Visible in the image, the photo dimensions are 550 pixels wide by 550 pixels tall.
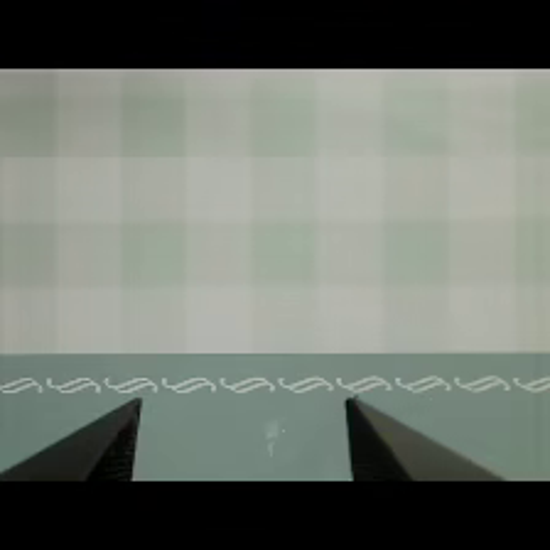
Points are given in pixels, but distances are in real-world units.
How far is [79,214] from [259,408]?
0.163 m

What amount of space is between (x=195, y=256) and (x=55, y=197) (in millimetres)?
94

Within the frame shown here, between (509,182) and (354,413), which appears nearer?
(354,413)

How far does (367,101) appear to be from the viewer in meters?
0.350

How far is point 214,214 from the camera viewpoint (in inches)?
13.72

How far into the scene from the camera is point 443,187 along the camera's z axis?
348mm

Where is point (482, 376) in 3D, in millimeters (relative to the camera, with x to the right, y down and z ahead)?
(149, 43, 345)

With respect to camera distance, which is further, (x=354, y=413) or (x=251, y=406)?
(x=251, y=406)

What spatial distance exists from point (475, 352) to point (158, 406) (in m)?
0.197

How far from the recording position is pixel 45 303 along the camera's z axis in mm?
348

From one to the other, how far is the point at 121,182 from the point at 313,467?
0.211 m

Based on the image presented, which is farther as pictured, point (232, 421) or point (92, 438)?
point (232, 421)

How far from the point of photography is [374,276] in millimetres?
347

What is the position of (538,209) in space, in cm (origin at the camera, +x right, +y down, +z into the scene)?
(18.5, -5.9, 34.7)

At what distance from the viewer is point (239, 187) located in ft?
1.144

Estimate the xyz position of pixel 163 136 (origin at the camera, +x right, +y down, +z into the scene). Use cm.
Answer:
(-4.7, -10.6, 35.0)

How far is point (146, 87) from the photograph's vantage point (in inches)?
13.80

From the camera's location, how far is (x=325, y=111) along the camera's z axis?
35.0 cm

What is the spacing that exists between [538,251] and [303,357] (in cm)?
15.9

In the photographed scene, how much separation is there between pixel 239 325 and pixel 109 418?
0.590 feet

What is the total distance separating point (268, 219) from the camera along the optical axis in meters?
0.348
